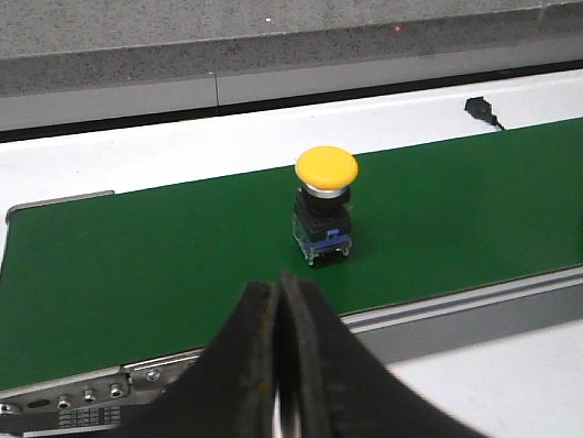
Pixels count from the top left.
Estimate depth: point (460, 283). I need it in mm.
~359 mm

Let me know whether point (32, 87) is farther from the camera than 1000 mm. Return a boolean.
false

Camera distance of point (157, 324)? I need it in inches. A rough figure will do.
~13 in

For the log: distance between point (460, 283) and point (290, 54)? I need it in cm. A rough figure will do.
~32 cm

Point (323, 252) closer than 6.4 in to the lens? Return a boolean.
false

